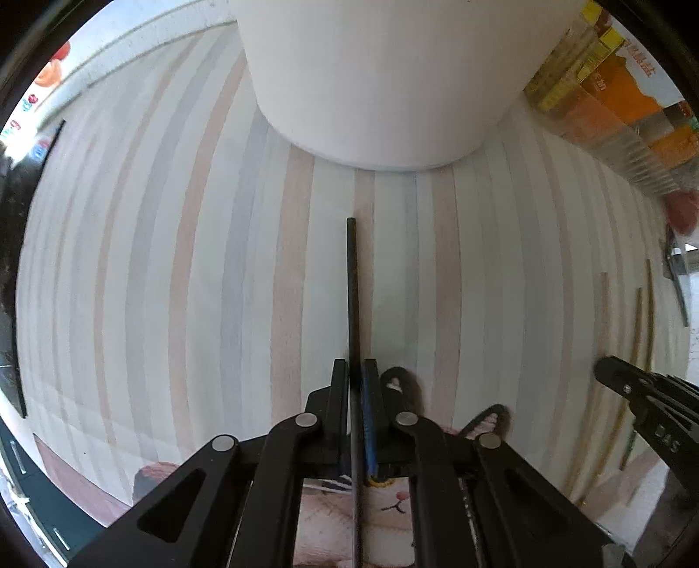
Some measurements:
distance from camera to the spot at pixel <392, 444> (mm): 70
estimated depth of the spot at pixel <487, 210> (mm): 125
Euclidean the spot at pixel <180, 219>–the spot at pixel <281, 330> (mm): 79
the spot at pixel <180, 219> z distance from camera (mm): 113
the spot at pixel <254, 361> depth (from camera) (mm): 113
the spot at pixel <531, 253> camera range (mm): 127
Euclidean the spot at pixel <254, 361>–the spot at pixel <487, 210> (mm): 140
distance from camera to the spot at pixel <281, 330> (mm): 115
